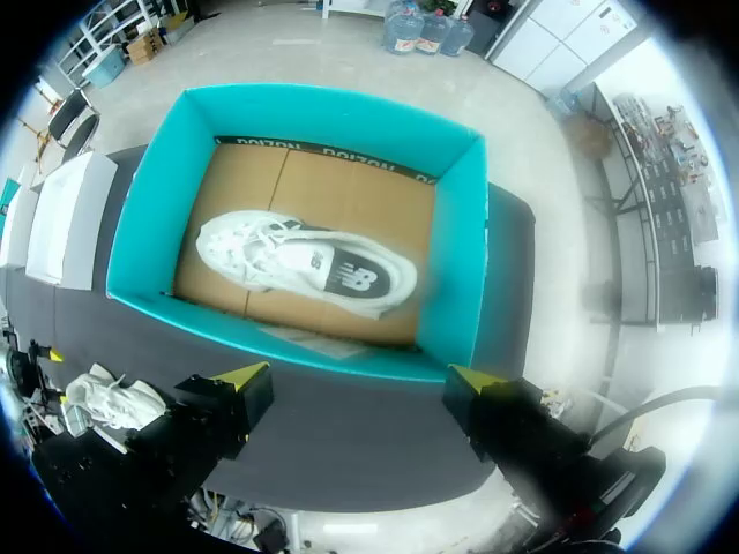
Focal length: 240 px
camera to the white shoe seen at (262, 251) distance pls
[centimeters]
25.6 centimeters.
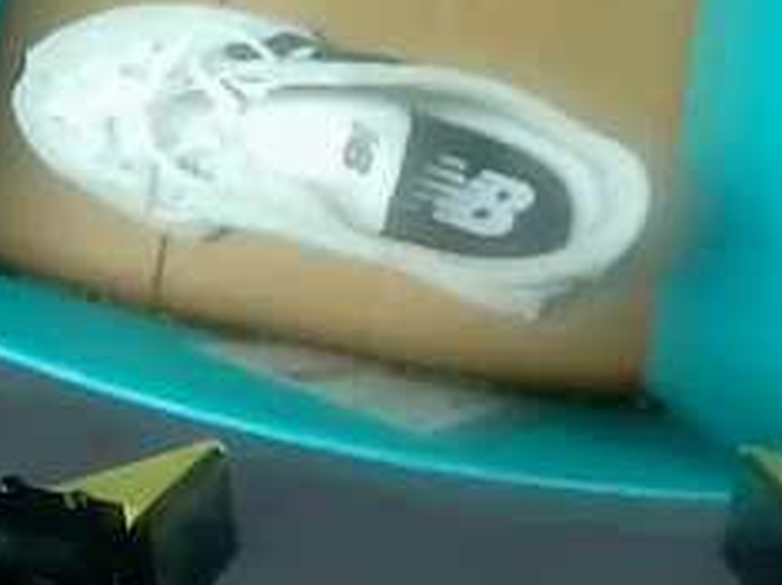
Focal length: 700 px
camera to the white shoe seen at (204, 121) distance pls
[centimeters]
25.6 centimeters.
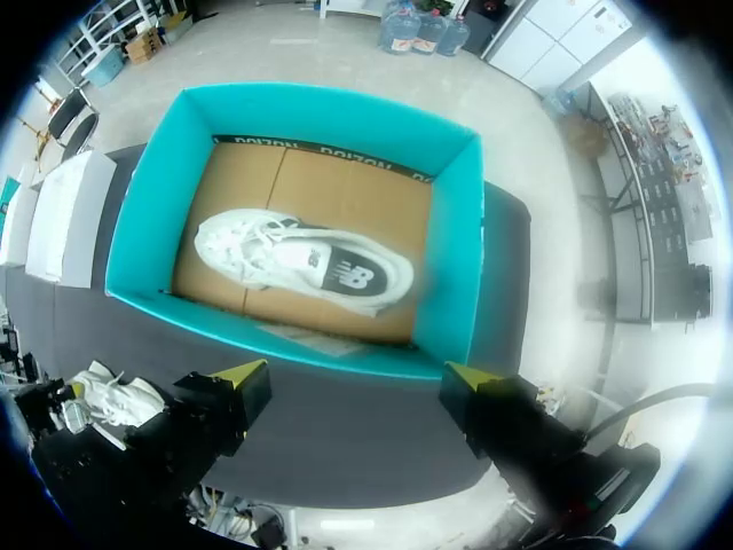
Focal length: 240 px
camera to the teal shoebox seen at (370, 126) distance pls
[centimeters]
27.2 centimeters.
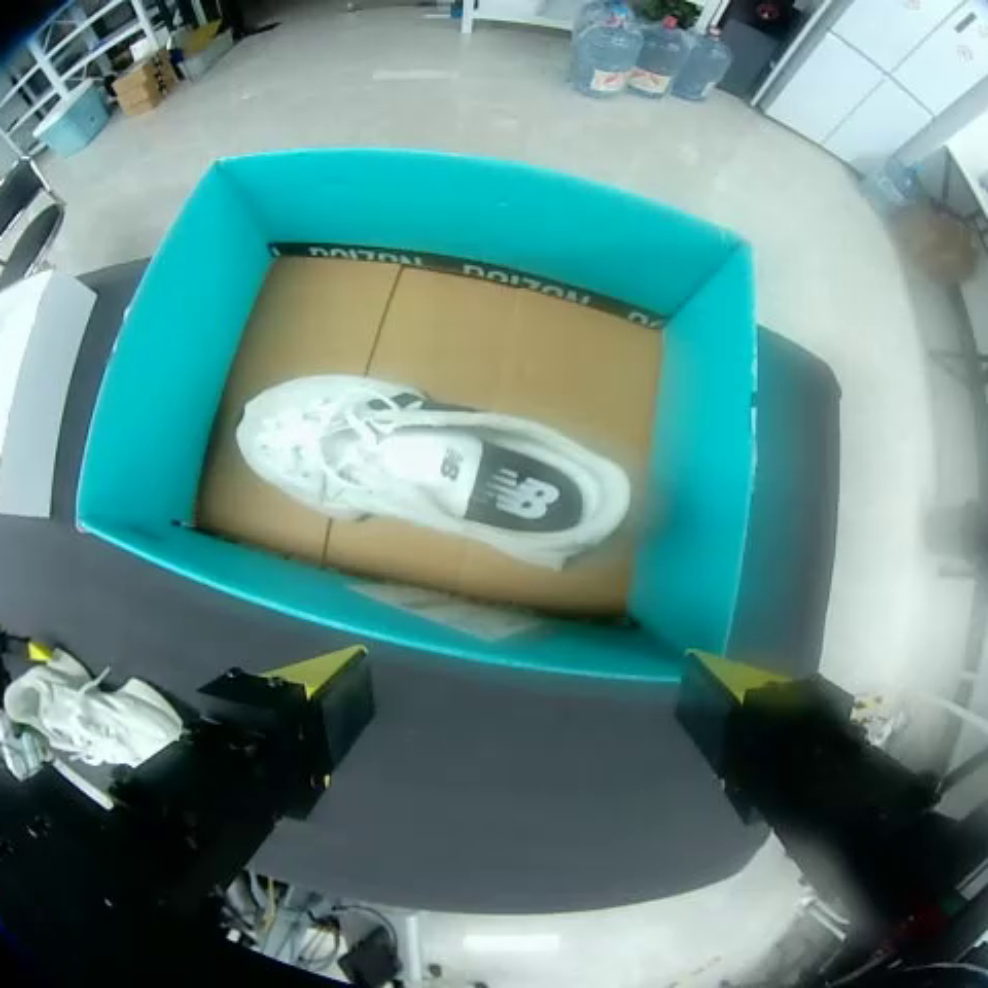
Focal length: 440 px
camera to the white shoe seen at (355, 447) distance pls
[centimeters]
25.6 centimeters.
